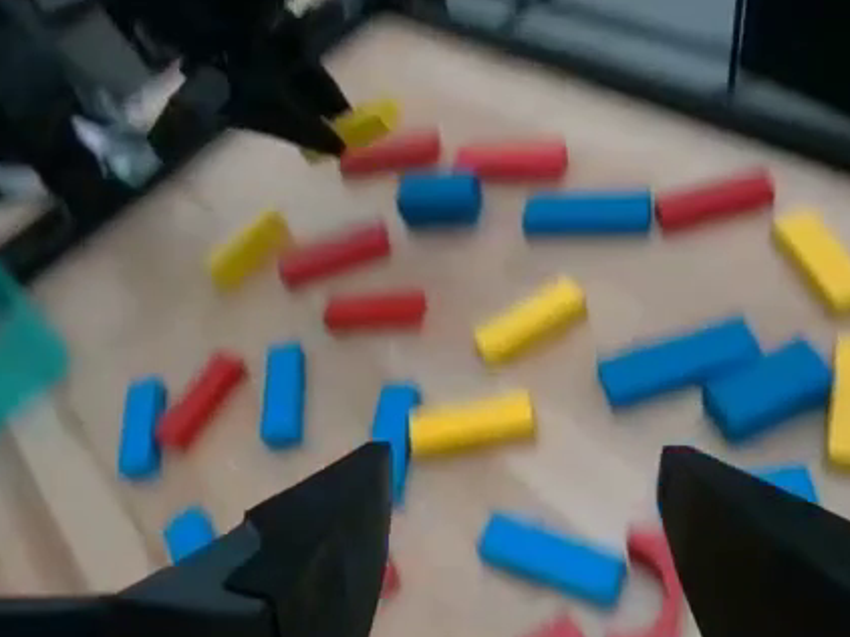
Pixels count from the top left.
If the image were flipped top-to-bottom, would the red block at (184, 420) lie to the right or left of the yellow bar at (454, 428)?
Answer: left
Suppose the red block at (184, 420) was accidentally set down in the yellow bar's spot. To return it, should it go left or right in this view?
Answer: left
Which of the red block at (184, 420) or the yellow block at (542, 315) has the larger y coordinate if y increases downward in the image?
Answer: the red block
